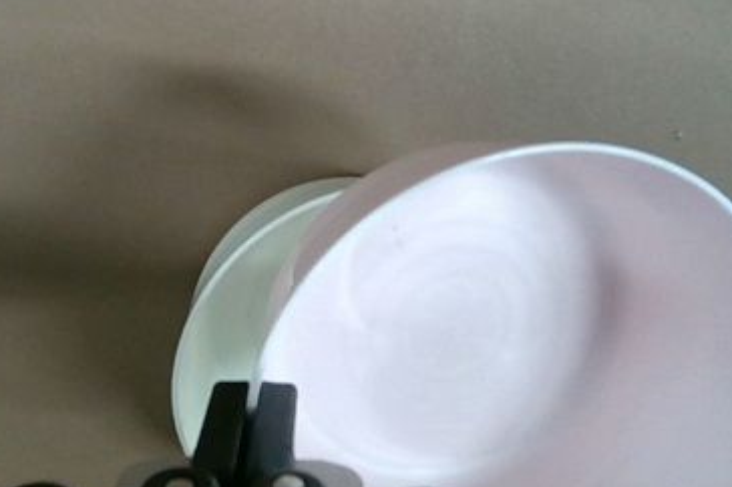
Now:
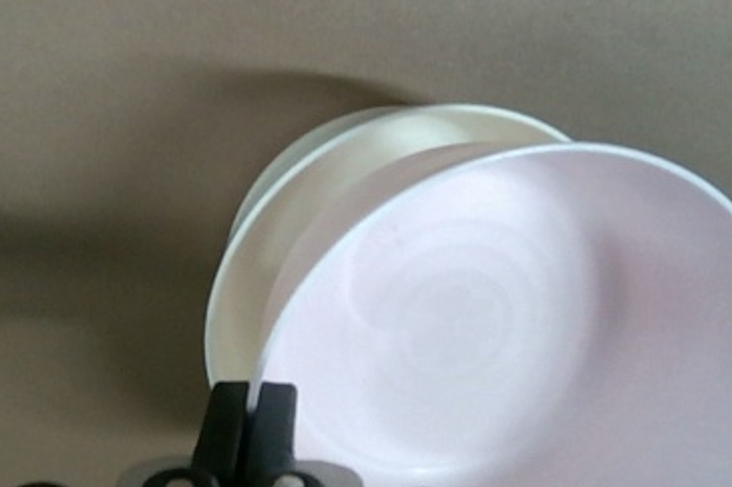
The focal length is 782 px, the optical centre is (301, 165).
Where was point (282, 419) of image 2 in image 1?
on the gripper
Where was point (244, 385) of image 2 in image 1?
on the gripper
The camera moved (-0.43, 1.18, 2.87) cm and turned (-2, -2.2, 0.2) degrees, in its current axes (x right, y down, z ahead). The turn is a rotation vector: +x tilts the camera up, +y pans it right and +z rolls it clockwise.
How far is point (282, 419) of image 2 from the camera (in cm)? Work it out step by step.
In image 1: it moves with the camera, so can't triangulate
Depth by eye ≈ 14.6 cm
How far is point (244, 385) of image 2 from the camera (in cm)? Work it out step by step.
In image 1: it moves with the camera, so can't triangulate
Depth by eye ≈ 15.9 cm
